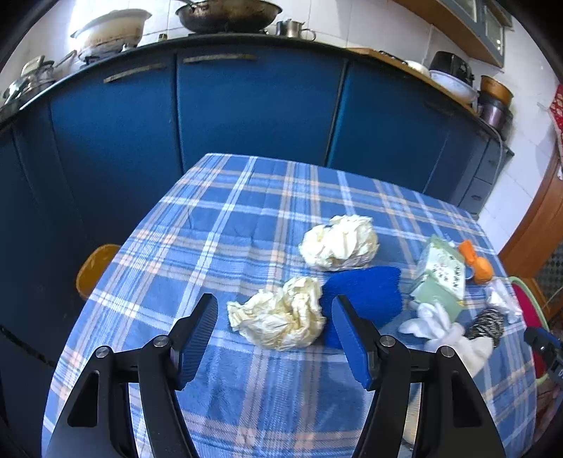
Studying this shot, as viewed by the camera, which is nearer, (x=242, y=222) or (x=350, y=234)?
(x=350, y=234)

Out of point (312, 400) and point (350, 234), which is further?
point (350, 234)

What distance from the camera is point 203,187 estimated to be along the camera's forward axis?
0.280 metres

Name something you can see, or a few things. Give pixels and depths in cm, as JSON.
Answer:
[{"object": "yellow stool", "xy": [95, 268], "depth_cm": 55.1}, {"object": "crumpled cream paper", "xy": [282, 322], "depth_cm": 11.4}, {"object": "blue scrubber", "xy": [366, 292], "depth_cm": 14.9}, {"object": "blue checked tablecloth", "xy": [246, 226], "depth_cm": 23.1}]

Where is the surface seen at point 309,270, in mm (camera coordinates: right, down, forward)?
(30, 27, 195)

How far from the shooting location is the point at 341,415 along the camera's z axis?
4.21 inches

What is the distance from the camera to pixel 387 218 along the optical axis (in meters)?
0.266

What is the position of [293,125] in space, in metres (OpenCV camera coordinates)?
(0.041, -0.274, 0.466)

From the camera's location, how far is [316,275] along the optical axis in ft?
0.628

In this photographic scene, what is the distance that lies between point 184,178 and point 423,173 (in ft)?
2.553

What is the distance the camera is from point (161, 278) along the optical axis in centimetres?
17.3

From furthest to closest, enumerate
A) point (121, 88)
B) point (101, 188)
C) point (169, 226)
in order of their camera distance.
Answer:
point (101, 188)
point (121, 88)
point (169, 226)

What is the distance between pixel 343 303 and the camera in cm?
10.0

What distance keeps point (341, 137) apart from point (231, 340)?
53.7 cm

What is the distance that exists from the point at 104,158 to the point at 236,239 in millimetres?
479

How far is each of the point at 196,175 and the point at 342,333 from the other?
29.7 centimetres

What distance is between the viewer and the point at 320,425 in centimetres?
10.2

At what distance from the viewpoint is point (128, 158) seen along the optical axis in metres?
0.413
